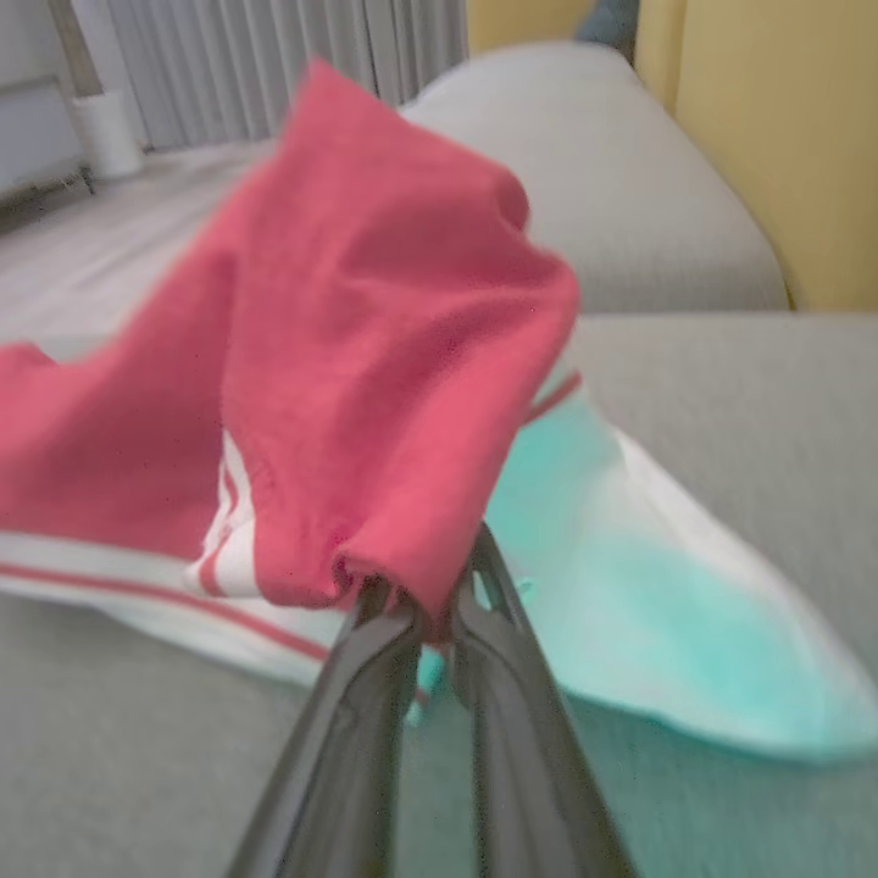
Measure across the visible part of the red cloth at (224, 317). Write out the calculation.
Actual size ≈ 13.3 cm
Edge pixels: (121, 548), (335, 72)
Size in pixels = √((335 − 121)² + (548 − 72)²) = 522 px
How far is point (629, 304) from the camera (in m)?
0.476
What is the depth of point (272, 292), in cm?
11.3
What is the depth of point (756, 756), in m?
0.129
